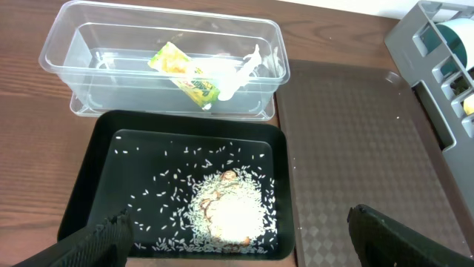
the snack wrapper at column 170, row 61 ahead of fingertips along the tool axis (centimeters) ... 35.2
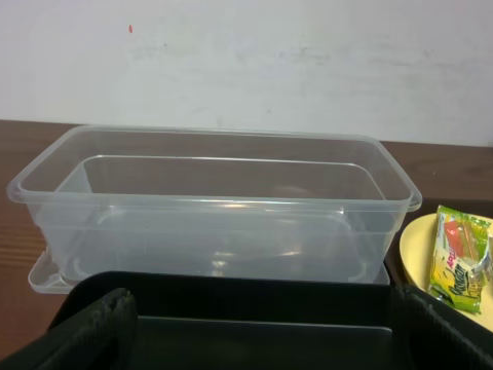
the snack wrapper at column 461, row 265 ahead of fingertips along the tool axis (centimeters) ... 19.0
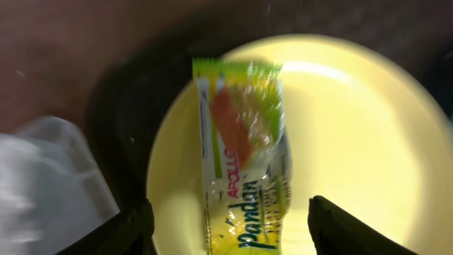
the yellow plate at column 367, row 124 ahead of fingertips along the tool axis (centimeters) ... 7.0
